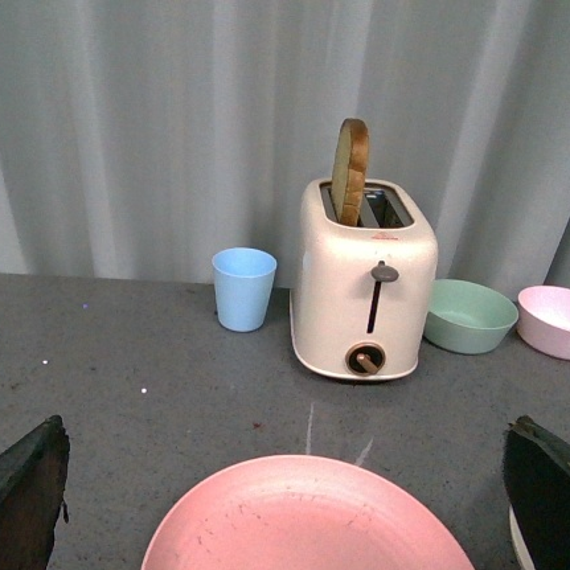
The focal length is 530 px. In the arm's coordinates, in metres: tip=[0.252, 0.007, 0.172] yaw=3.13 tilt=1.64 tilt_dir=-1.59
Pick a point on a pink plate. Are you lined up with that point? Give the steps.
Pink plate: at (303, 545)
Going straight down, the gripper lands: below the picture
Offset right in the picture ≈ 0.051 m
Offset up in the picture ≈ 0.206 m
Picture right, in the arm's axes = (cos(yaw), sin(yaw)) = (cos(3.13), sin(3.13)) = (-1.000, 0.012)
Picture up, in the arm's axes = (-sin(yaw), cos(yaw)) = (-0.012, -1.000)
Move = offset right × picture right + offset up × picture up = 0.051 × (-1.000, 0.012) + 0.206 × (-0.012, -1.000) = (-0.053, -0.205) m
Goal = tip + move = (0.252, 0.007) + (-0.053, -0.205) = (0.199, -0.198) m
Distance to move = √((-0.053)² + (-0.205)²) = 0.212 m
Lined up (within 0.02 m)? 0.212 ≥ 0.02, so no
